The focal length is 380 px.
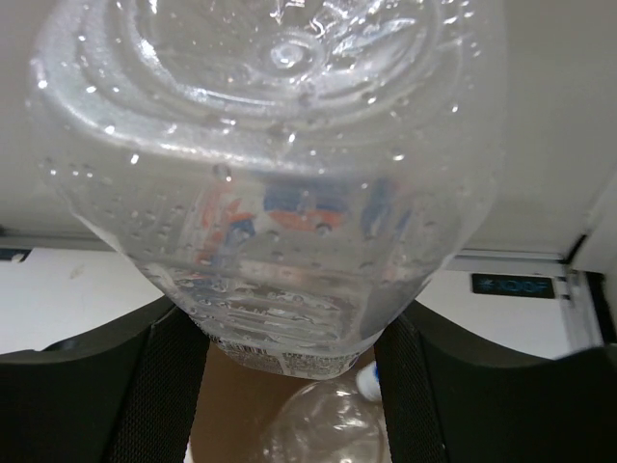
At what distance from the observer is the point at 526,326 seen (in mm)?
502

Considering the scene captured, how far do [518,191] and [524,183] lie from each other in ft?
0.048

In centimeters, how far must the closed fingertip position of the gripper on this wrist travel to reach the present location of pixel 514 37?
33.3

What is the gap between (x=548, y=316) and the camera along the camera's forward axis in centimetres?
50.3

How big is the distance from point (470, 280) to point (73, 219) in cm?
75.2

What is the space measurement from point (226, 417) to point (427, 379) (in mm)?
324

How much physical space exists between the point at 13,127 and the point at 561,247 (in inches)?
33.37

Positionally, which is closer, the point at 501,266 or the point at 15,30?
the point at 15,30

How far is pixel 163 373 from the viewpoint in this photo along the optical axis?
9.6 cm

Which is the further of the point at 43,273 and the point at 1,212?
the point at 1,212

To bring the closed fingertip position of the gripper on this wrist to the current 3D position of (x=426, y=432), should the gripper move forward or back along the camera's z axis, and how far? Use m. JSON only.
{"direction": "back", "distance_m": 0.072}

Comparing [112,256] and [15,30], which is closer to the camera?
[15,30]

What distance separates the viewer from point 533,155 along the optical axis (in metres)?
0.433

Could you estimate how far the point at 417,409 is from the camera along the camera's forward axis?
0.083 m

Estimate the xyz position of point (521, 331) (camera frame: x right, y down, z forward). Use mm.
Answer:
(283, 125, 499)

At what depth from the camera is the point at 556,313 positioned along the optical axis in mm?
503

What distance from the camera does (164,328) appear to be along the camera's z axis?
9.6cm

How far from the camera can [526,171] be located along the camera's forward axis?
453mm

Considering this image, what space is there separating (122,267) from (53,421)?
730mm

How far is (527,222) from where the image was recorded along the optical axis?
1.710 ft

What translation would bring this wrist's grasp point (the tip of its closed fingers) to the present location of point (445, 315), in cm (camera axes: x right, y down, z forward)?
(20.1, 9.5, 38.4)

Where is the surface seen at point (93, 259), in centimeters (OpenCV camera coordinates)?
(-42.7, 4.5, 74.6)

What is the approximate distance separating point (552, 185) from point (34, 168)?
2.636ft

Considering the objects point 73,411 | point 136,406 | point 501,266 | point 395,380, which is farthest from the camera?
point 501,266

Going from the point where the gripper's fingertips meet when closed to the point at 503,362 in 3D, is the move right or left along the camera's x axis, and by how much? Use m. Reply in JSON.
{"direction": "right", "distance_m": 0.039}

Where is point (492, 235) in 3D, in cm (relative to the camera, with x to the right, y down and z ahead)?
(27.2, -0.2, 55.8)

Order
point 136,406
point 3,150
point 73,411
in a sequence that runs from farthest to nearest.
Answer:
point 3,150, point 136,406, point 73,411
